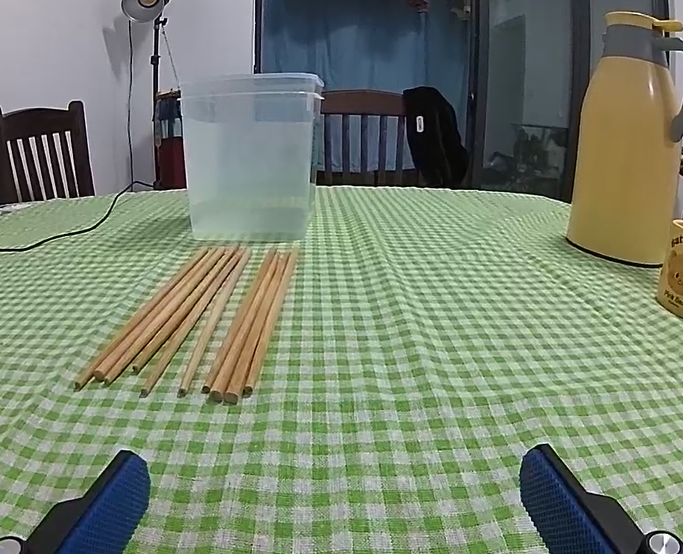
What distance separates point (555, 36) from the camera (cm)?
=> 205.9 cm
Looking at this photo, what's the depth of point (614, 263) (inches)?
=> 18.2 in
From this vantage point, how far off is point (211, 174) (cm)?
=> 46.4 cm
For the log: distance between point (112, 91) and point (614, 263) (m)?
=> 1.980 m
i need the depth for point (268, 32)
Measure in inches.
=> 118.0 in
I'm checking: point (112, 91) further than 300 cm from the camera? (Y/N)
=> N
